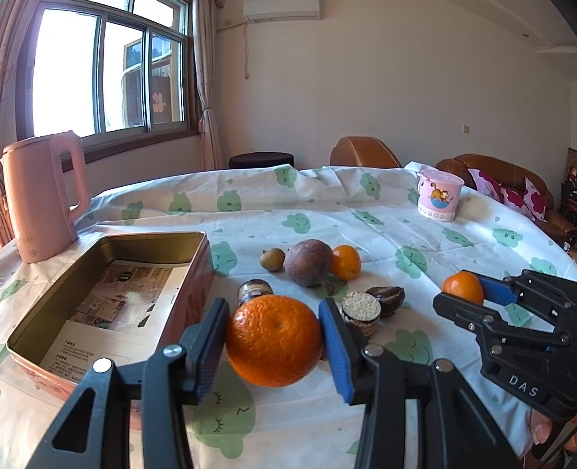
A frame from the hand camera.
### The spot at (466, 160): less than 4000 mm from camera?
Yes.

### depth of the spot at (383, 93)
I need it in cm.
208.3

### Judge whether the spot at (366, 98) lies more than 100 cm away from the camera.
Yes.

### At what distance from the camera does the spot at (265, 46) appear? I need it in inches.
78.0

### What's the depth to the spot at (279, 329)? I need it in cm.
9.5

